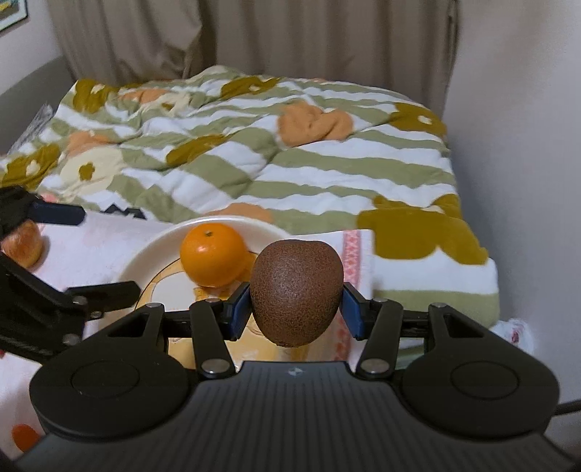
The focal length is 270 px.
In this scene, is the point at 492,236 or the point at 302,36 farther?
the point at 302,36

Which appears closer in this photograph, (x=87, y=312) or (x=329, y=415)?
(x=329, y=415)

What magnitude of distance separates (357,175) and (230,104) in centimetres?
55.6

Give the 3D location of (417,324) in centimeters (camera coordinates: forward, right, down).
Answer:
(8.6, 4.4, 3.6)

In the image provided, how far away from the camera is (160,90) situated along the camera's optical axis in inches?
36.79

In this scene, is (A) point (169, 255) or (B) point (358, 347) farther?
(A) point (169, 255)

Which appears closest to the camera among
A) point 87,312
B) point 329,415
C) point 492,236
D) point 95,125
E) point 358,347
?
point 329,415

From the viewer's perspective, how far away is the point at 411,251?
0.360 metres

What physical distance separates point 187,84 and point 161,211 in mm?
783

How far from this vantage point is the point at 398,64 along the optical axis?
1.010 metres

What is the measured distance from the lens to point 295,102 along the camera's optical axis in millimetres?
786

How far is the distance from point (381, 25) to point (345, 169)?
0.799 metres

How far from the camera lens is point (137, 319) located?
79mm

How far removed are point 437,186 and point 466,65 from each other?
0.584 metres

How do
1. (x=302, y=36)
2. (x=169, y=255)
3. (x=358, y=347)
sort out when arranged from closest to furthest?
(x=358, y=347) < (x=169, y=255) < (x=302, y=36)

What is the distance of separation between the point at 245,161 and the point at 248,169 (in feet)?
0.064

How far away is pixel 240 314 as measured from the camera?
0.355 feet

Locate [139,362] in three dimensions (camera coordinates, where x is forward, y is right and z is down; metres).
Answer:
(0.052, -0.038, 0.034)

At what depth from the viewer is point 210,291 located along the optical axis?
9.08 inches

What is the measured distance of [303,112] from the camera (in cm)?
74.0

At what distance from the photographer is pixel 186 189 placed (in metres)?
0.545

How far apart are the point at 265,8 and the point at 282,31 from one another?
5.48 inches

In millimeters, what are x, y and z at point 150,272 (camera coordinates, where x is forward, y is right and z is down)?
(234, -139, 45)
